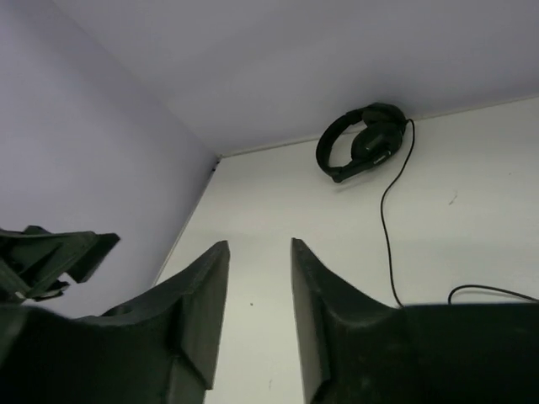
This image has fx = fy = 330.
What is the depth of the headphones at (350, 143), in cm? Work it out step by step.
True span ≈ 18.0 cm
Opposite edges: (317, 159), (406, 118)
Span in the image = sqrt((406 - 317)^2 + (159 - 118)^2) = 98 px
Depth = focal length * true span / span in the image = 330 * 18.0 / 98 = 60.6 cm
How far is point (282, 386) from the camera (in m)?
0.477
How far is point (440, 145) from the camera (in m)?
0.563
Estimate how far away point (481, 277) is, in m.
0.408
